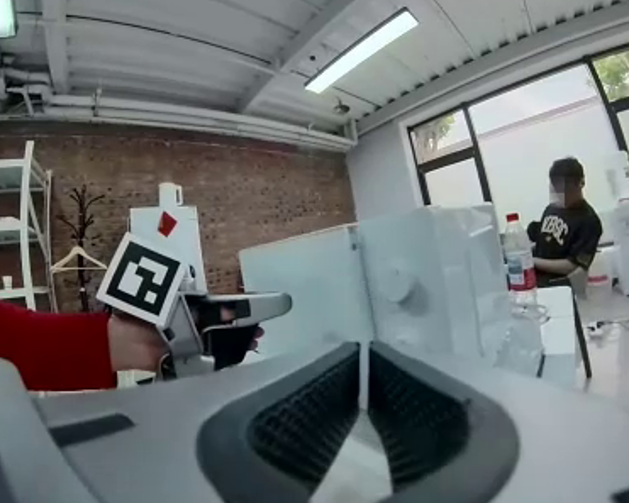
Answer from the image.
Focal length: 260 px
**Question:** Check whether the distance from the camera to pixel (539, 104) is below 80 cm. (Y/N)
**Answer:** N

**Question:** Let me know the depth of pixel (406, 160). In cm, please.
**Answer:** 316 cm

**Question:** How far away from the viewer does pixel (436, 285) sit, in cm?
**Answer:** 22 cm

